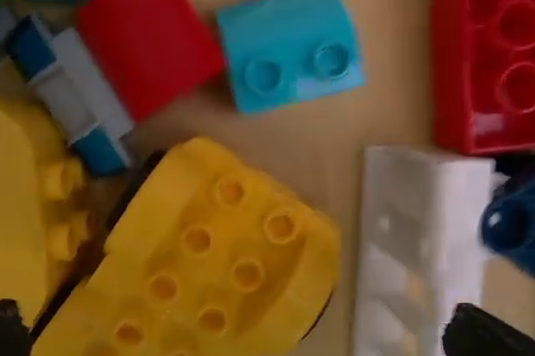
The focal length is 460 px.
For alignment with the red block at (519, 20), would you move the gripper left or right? right
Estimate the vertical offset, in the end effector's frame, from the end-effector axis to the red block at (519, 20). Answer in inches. up by 2
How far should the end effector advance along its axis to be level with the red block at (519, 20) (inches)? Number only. 2
